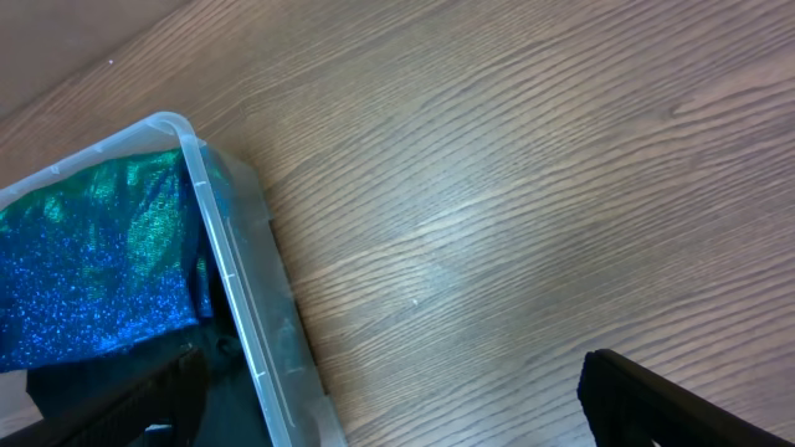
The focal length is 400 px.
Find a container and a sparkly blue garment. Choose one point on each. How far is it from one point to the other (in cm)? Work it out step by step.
Container: pixel (302, 421), depth ≈ 35.6 cm
Sparkly blue garment: pixel (106, 258), depth ≈ 33.1 cm
Difference in the image plane ≈ 21.5 cm
Depth difference = 35.6 - 33.1 = 2.5 cm
Distance = √(difference in the image plane² + depth difference²) = √(21.5² + 2.5²) = 21.6 cm
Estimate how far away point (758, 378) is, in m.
0.35
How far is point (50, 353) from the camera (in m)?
0.35
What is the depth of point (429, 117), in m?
0.43
